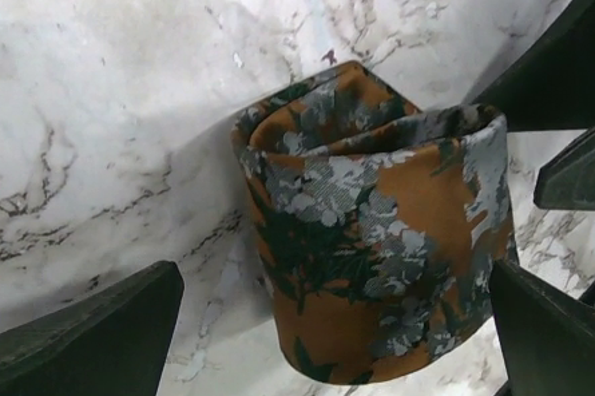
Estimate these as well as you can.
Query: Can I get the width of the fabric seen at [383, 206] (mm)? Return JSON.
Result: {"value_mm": 80}
